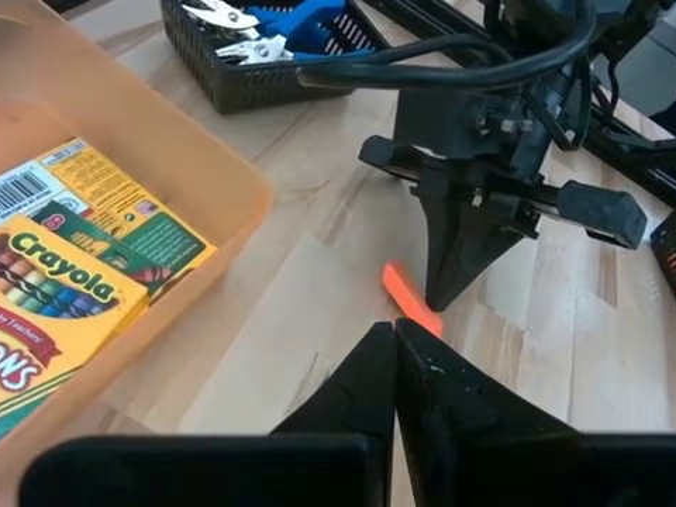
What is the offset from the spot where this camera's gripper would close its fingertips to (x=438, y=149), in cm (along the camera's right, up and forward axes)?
(3.6, 7.2, 11.9)

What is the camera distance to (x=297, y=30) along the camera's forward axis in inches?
14.09

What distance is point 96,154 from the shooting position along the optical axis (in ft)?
0.876

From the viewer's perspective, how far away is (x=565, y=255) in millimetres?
405

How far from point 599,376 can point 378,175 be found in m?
0.233

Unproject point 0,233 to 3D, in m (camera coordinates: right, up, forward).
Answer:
(-0.155, 0.009, 0.215)

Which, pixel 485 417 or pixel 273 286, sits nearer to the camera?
pixel 485 417

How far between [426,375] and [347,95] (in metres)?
0.362

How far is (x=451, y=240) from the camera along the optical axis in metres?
0.286

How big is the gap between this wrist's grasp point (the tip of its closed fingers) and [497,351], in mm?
236

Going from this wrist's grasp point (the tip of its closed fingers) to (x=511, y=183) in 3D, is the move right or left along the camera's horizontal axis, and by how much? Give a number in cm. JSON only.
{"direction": "right", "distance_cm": 8.6}

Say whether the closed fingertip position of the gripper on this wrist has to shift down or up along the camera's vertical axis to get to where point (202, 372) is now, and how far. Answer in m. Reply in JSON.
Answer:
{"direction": "down", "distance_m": 0.041}

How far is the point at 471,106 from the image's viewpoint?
0.225 metres

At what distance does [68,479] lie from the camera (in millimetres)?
36

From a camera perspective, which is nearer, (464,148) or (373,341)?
(373,341)

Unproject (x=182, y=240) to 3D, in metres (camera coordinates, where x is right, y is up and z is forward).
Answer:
(-0.086, 0.007, 0.257)

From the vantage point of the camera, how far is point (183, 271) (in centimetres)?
24.4

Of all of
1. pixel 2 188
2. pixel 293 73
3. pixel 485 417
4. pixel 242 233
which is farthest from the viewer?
pixel 293 73

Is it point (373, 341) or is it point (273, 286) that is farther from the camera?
point (273, 286)

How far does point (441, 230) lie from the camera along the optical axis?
285 millimetres

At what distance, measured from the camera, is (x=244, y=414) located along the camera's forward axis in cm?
23.4

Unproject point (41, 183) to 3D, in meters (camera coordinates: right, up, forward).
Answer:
(-0.157, 0.037, 0.246)

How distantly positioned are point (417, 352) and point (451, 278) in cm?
21.2

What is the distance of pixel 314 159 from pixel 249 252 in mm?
103

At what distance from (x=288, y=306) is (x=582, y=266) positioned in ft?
0.934

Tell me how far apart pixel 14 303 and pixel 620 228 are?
289 mm

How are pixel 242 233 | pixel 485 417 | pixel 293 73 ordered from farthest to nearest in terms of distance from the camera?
1. pixel 293 73
2. pixel 242 233
3. pixel 485 417
